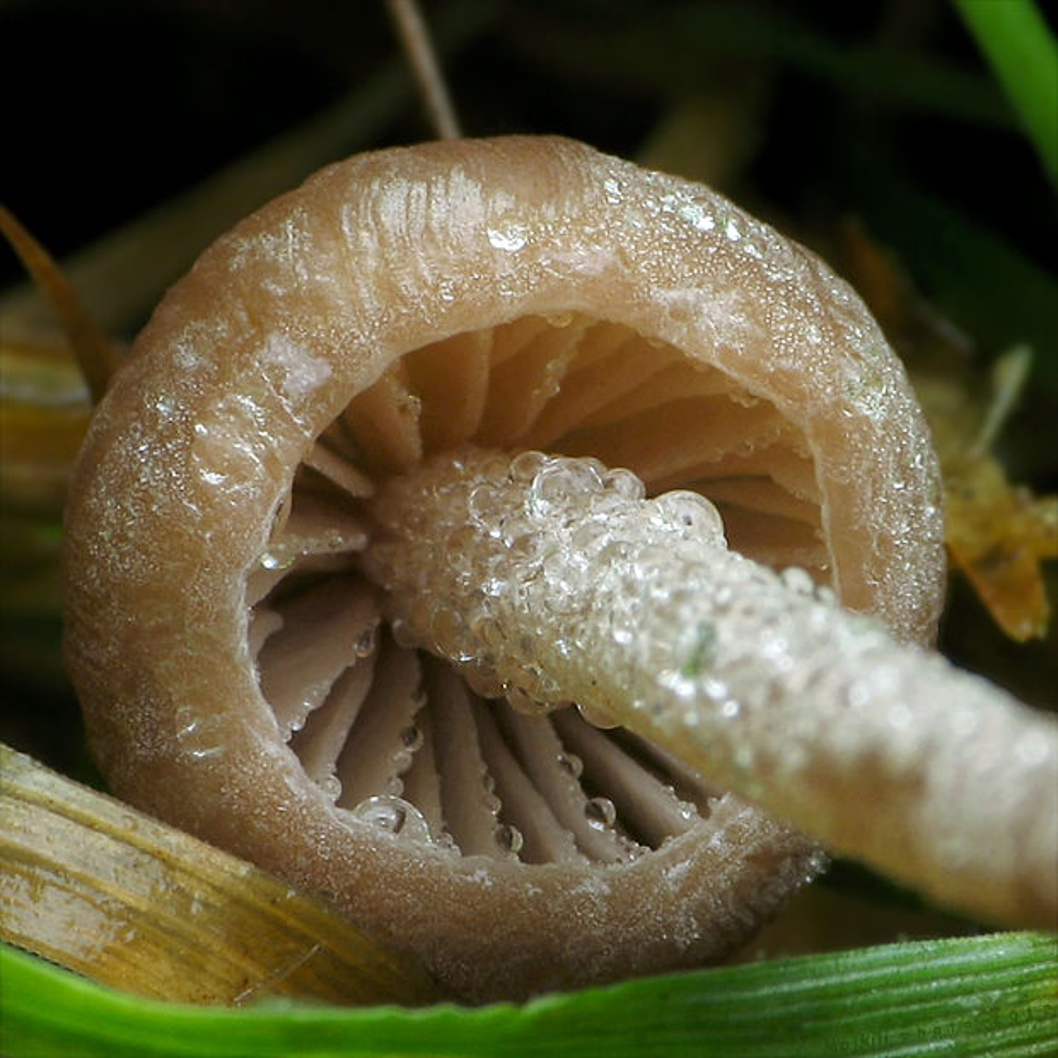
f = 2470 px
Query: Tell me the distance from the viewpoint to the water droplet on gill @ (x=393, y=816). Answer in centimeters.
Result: around 3 cm
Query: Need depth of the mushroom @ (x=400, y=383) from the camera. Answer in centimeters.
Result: around 3 cm
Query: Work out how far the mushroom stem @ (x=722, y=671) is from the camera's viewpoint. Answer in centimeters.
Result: around 3 cm
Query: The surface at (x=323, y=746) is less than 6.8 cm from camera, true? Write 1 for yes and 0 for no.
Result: 1
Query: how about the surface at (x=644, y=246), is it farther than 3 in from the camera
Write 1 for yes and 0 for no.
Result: 0
